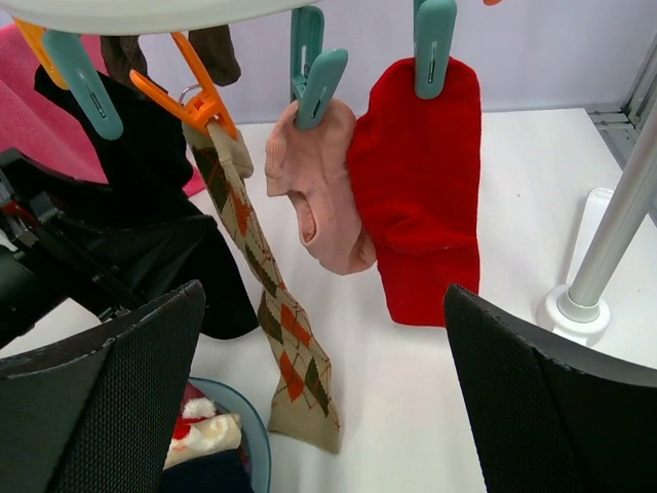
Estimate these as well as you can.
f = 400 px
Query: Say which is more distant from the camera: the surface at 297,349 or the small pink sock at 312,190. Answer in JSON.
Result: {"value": "surface at 297,349"}
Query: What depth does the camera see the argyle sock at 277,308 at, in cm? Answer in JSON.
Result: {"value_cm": 31.7}
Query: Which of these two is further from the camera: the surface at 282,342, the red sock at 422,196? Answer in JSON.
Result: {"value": "surface at 282,342"}
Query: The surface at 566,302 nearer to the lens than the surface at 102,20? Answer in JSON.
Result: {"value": false}
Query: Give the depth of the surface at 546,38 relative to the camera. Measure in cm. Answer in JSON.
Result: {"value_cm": 58.3}
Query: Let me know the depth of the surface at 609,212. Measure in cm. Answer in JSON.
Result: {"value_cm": 28.8}
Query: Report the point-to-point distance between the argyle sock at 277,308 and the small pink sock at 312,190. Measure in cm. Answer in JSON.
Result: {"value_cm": 12.3}
